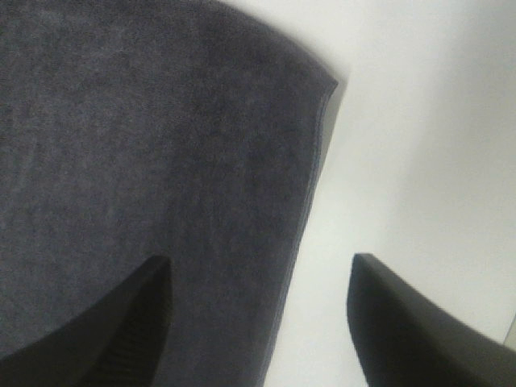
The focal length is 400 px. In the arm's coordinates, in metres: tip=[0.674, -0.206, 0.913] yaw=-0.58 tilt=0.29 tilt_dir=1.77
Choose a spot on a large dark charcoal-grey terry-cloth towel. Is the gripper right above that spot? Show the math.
Large dark charcoal-grey terry-cloth towel: at (160, 121)
Spot straight below the gripper: (300, 187)
Gap right in the image ≈ -0.101 m
Gap up in the image ≈ 0.044 m
Image right, in the arm's axes = (cos(yaw), sin(yaw)) = (cos(-0.58), sin(-0.58)) = (0.836, -0.548)
Image up, in the arm's axes = (-sin(yaw), cos(yaw)) = (0.548, 0.836)
Move = gap right · image right + gap up · image up = -0.101 · (0.836, -0.548) + 0.044 · (0.548, 0.836) = (-0.060, 0.092) m
New position = tip + move = (0.674, -0.206) + (-0.060, 0.092) = (0.614, -0.114) m
Distance to move = √((-0.060)² + 0.092²) = 0.110 m
Lined up (within 0.02 m)? 0.110 ≥ 0.02, so no
